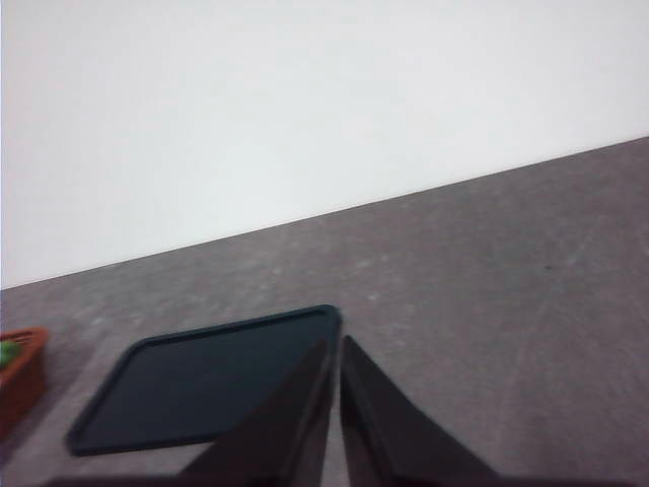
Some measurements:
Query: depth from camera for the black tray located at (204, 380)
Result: ~46.1 centimetres.
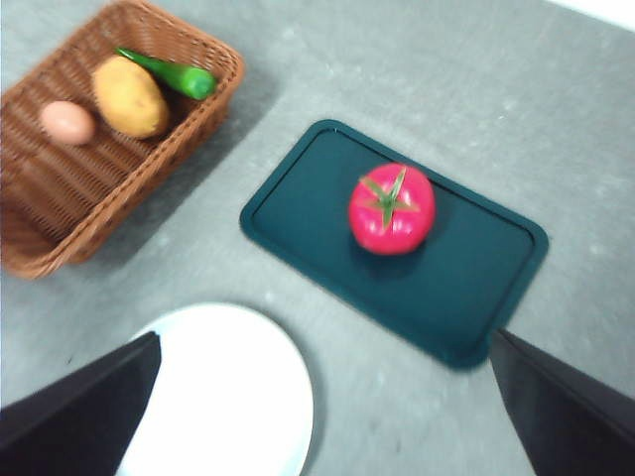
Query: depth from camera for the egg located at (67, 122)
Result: ~44.4 centimetres.
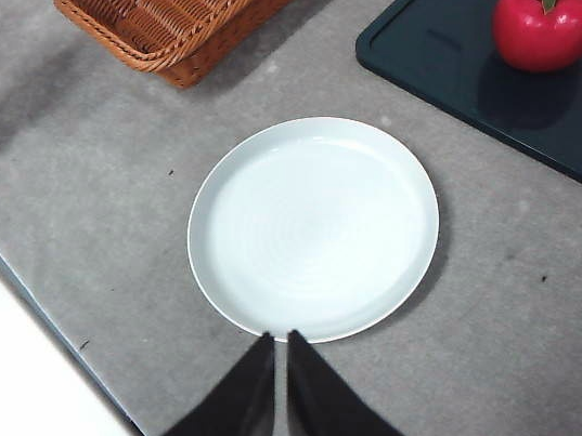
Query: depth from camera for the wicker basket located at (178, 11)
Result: ~51.0 centimetres.
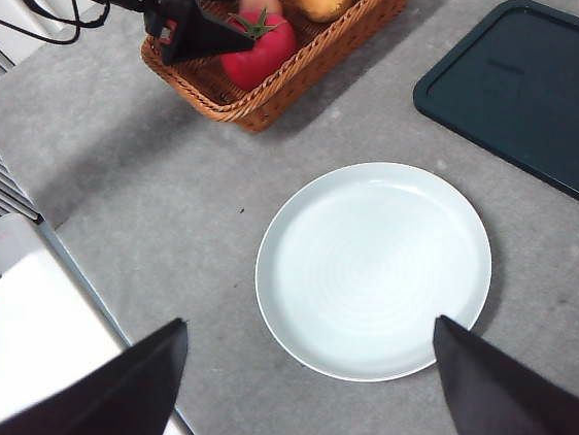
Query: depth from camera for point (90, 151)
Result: ~56.2 centimetres.
